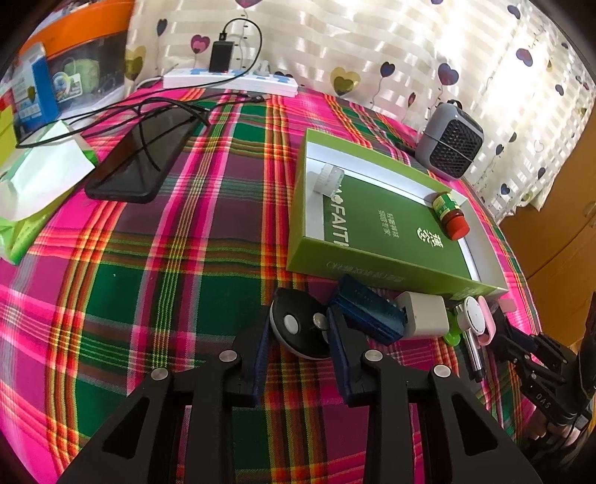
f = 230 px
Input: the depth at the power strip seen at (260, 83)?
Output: about 32.6cm
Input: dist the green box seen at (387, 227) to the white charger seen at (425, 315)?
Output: about 9.4cm
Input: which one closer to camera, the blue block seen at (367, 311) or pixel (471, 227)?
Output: the blue block seen at (367, 311)
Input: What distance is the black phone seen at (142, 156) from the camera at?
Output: about 16.0cm
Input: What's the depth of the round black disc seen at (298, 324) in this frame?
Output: about 10.7cm
